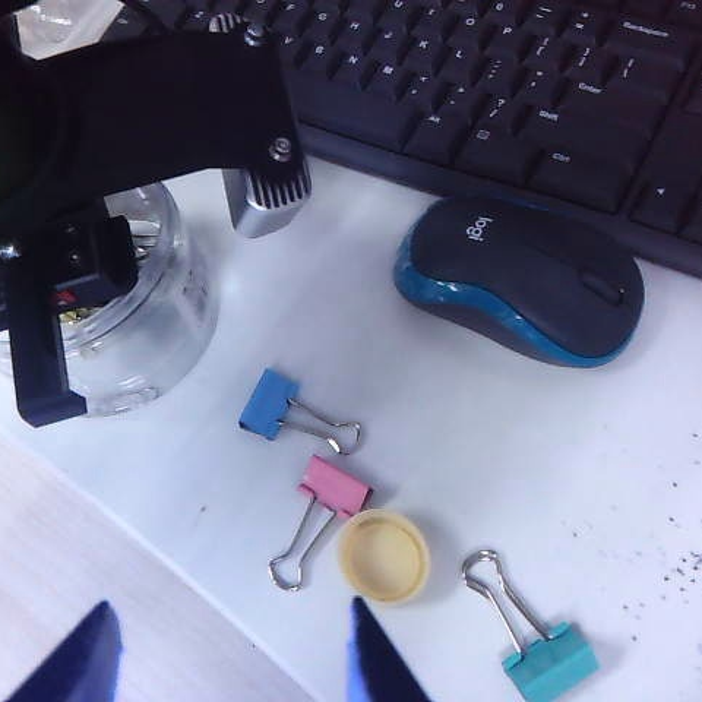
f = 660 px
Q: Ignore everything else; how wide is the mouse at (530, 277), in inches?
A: 2.1 inches
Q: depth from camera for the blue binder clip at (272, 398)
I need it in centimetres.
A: 27.3 centimetres
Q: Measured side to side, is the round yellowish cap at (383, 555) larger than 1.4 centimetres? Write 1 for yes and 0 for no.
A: 1
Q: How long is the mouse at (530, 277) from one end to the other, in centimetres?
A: 9.3 centimetres
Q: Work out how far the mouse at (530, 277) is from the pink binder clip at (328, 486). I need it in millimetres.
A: 109 millimetres
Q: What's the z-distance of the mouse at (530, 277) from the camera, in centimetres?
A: 25.0 centimetres
